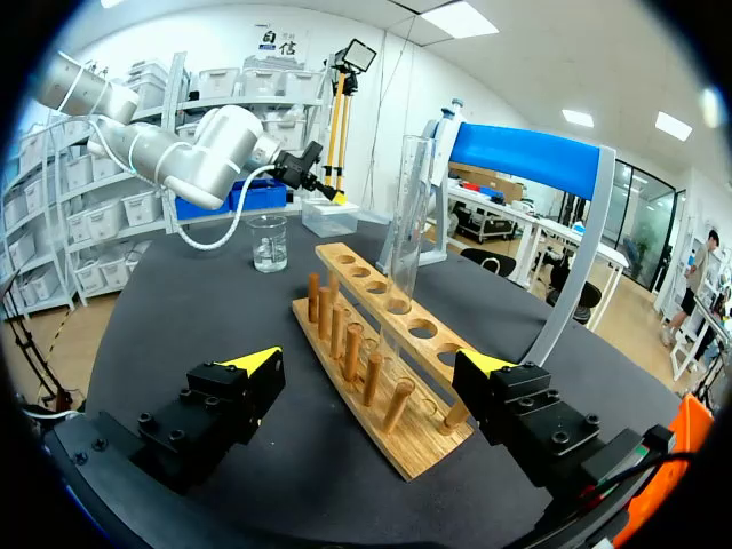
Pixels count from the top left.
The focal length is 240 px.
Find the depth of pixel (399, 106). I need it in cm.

239.8 cm.

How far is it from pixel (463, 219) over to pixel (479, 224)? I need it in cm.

24.2 cm.

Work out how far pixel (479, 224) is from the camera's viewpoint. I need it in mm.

3063 mm.

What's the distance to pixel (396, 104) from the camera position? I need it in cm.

236.3 cm.

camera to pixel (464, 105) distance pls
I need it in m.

2.892 m.

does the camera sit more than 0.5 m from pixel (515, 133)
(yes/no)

No.

